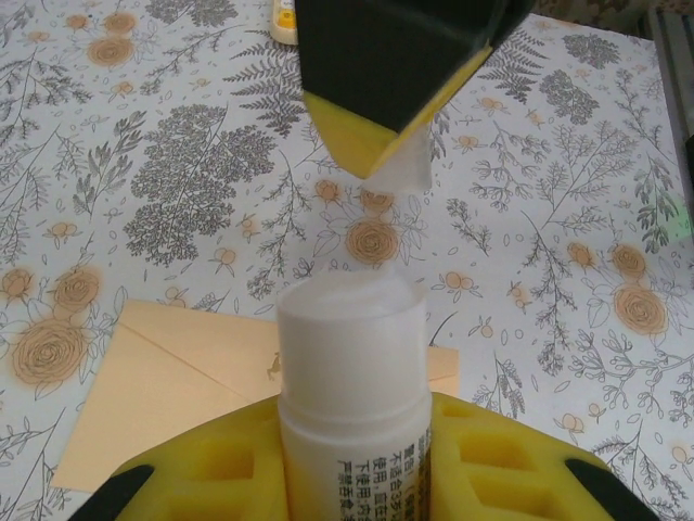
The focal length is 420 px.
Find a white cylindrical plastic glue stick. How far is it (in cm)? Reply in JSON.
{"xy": [355, 398], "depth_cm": 5.9}
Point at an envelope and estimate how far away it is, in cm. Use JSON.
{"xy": [179, 368], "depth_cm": 25.7}
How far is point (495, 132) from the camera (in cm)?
37.9
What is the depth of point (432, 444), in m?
0.07
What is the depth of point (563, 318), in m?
0.30
